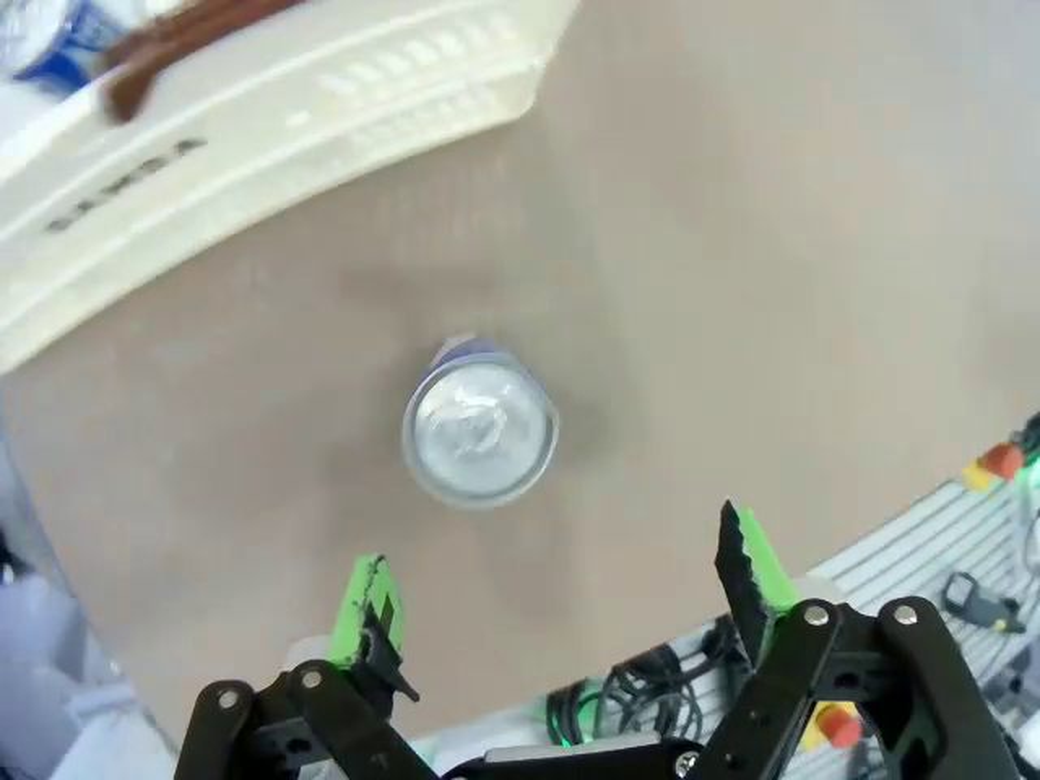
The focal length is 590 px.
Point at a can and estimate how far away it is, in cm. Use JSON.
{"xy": [481, 421], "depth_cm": 20.1}
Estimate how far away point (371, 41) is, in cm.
15.6
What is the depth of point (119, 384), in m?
0.295
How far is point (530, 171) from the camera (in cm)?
31.6
